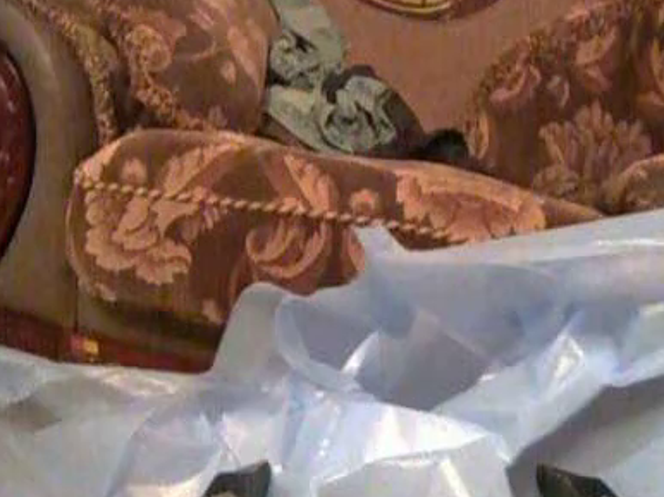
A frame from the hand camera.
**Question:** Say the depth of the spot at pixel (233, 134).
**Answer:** roughly 43.3in

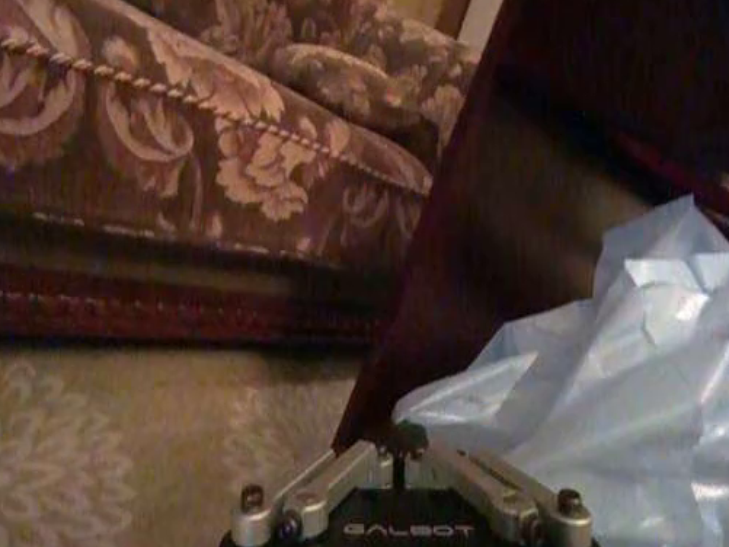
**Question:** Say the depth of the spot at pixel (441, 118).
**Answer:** roughly 50.1in

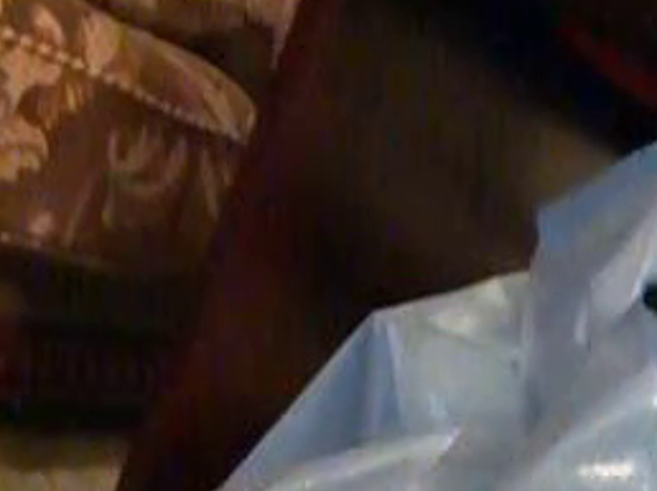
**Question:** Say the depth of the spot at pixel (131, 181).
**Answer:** roughly 39.1in

